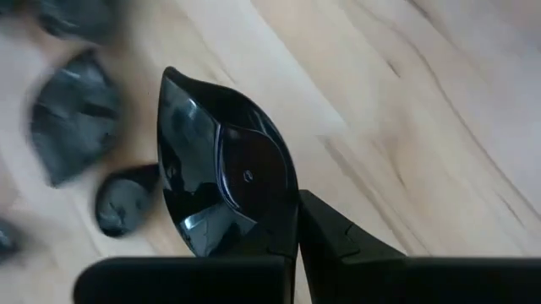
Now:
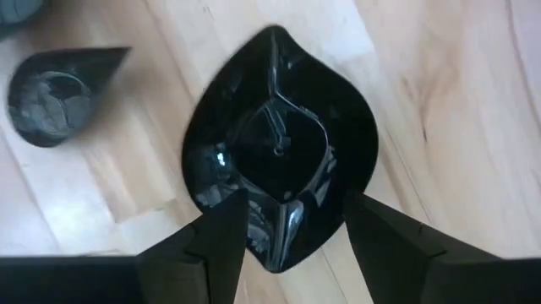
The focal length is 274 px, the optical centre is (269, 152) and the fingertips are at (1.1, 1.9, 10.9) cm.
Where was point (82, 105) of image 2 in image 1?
[143, 202]
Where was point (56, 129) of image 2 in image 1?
[127, 223]
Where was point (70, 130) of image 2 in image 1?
[137, 221]
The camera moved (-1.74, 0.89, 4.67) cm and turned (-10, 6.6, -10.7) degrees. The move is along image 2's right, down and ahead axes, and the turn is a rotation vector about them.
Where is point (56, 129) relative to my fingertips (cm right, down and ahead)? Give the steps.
Match in image 1: (127, 223)
Lens distortion: small
Corrected for the turn = (127, 223) rotated by (10, -6.6, 10.7) degrees = (81, 146)
Disparity in x = 81 - 56 = 25 px
Pixels from centre = 81 - 269 = -188 px
Depth = (focal length · move right - pixels from centre · move ahead) / disparity = (274 · (-1.74) - (-188) · 4.67) / 25 = (-476.76 - (-877.96)) / 25 = 401.2 / 25 = 16.0 cm
Right of the camera ≈ -12.6 cm
Down from the camera ≈ -1.4 cm
Offset = (right, down, depth) - fingertips = (-12.6, -1.4, 16.0) - (1.1, 1.9, 10.9) = (-13.7, -3.3, 5.1) cm
Is that point where the fingertips would close? no
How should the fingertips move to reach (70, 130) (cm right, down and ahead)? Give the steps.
Match in image 1: (137, 221)
Lens distortion: small
Corrected for the turn = (137, 221) rotated by (10, -6.6, 10.7) degrees = (92, 145)
Disparity in x = 92 - 70 = 22 px
Pixels from centre = 92 - 269 = -177 px
Depth = (focal length · move right - pixels from centre · move ahead) / disparity = (274 · (-1.74) - (-177) · 4.67) / 22 = (-476.76 - (-826.59)) / 22 = 349.83 / 22 = 15.9 cm
Right of the camera ≈ -11.7 cm
Down from the camera ≈ -1.3 cm
Offset = (right, down, depth) - fingertips = (-11.7, -1.3, 15.9) - (1.1, 1.9, 10.9) = (-12.8, -3.2, 5.0) cm
Is that point where the fingertips would close? no
